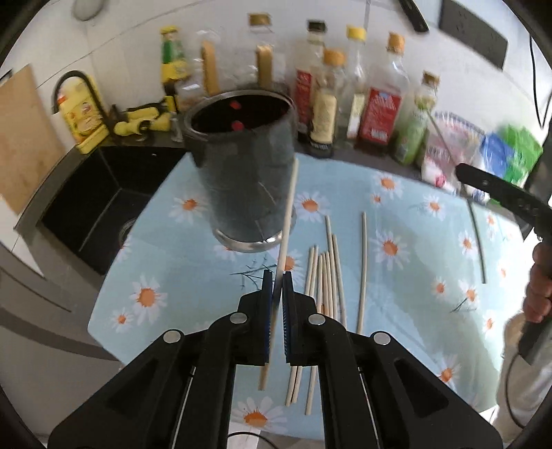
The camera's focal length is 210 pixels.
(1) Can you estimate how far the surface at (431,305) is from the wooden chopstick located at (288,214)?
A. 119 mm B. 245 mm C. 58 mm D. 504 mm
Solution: B
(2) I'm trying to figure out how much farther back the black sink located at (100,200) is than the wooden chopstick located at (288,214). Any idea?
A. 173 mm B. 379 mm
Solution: B
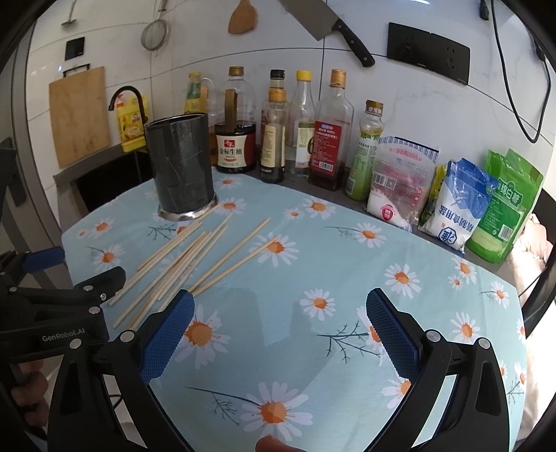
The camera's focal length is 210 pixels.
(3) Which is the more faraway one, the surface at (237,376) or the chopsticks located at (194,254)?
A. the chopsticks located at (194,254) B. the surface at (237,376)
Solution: A
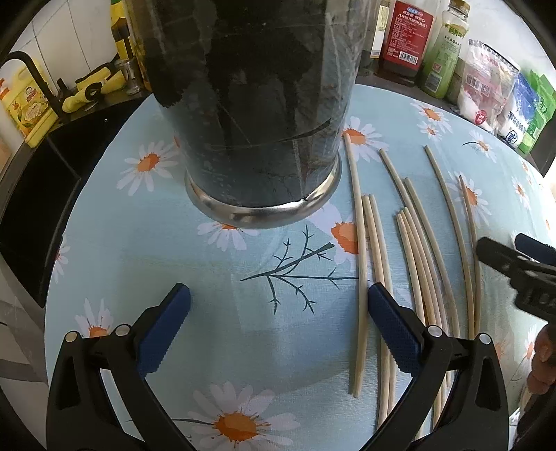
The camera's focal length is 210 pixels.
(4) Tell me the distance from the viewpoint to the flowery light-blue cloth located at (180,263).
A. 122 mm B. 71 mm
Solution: A
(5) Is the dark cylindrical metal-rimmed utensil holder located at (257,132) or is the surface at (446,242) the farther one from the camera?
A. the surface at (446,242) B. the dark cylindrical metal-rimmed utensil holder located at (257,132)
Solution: A
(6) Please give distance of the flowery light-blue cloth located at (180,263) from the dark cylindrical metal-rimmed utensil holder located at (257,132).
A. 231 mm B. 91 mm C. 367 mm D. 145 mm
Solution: B
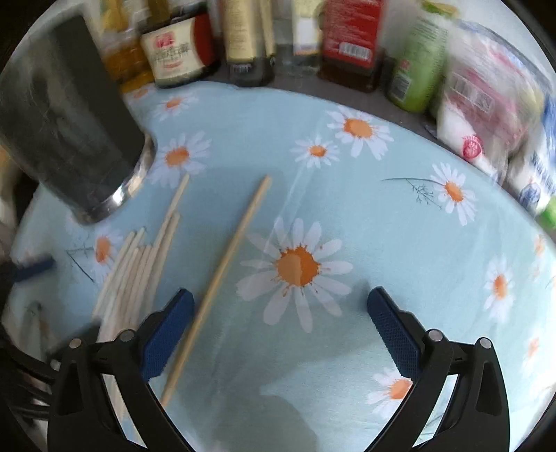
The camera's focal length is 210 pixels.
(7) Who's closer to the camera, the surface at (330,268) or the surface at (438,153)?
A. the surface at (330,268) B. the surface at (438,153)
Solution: A
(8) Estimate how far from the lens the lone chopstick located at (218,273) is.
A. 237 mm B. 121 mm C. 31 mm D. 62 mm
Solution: B
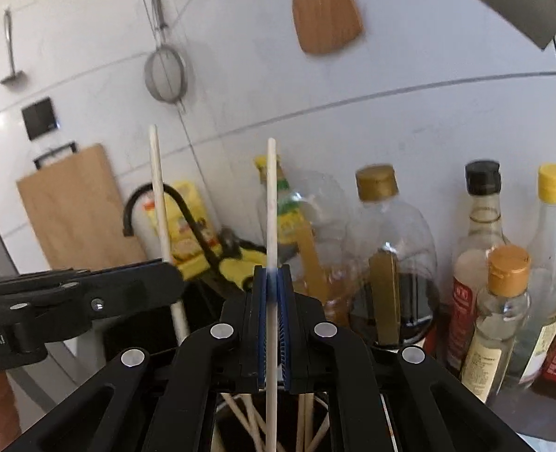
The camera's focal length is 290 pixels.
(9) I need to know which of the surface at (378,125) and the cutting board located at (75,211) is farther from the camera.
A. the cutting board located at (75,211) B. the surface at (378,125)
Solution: A
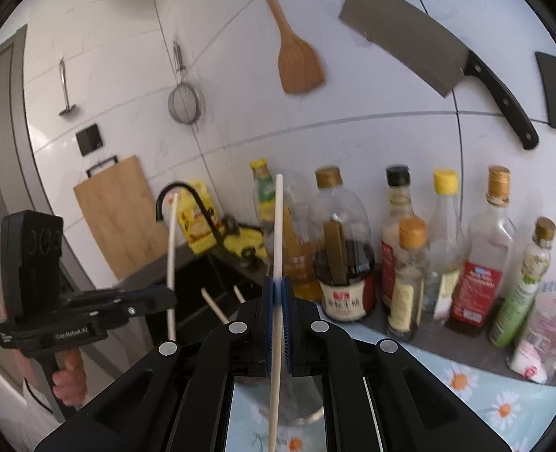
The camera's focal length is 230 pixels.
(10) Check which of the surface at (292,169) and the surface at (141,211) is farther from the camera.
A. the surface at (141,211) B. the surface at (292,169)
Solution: A
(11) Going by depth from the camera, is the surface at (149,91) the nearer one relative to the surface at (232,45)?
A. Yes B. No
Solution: B
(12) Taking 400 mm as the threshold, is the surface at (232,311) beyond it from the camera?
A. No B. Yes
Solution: B
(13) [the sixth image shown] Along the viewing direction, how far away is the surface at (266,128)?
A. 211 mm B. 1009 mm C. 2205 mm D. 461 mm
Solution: D
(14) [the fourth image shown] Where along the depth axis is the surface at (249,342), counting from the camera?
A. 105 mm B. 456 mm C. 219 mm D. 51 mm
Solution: A
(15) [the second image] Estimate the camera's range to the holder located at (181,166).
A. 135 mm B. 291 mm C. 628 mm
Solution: B
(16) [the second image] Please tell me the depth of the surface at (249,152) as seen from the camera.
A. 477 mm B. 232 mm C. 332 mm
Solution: A
